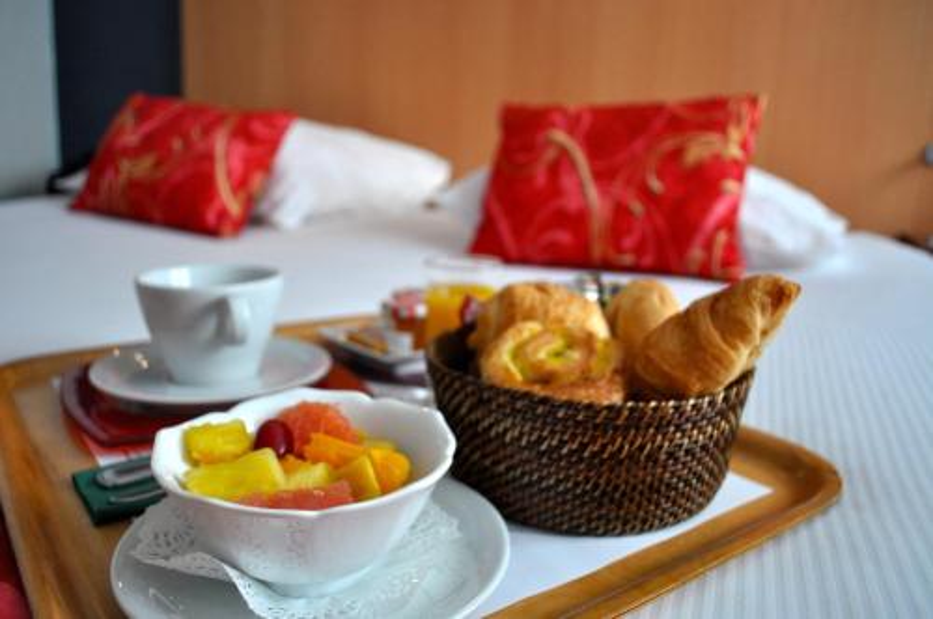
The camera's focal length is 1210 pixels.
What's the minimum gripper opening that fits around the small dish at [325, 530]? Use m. 0.140 m.
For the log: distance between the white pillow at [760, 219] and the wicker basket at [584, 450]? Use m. 0.936 m.
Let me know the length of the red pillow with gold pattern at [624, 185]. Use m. 0.334 m.
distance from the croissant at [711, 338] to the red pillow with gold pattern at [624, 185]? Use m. 0.852 m.
